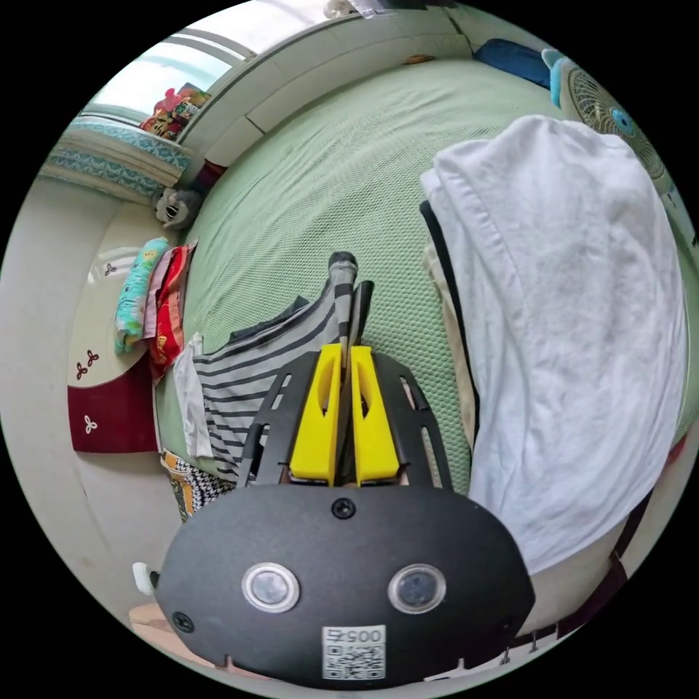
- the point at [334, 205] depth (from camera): 36.6 cm.
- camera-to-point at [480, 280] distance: 12.2 cm.
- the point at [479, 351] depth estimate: 13.4 cm.
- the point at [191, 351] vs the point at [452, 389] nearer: The point at [452, 389].
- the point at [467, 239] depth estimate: 12.0 cm.
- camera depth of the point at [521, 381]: 10.7 cm.
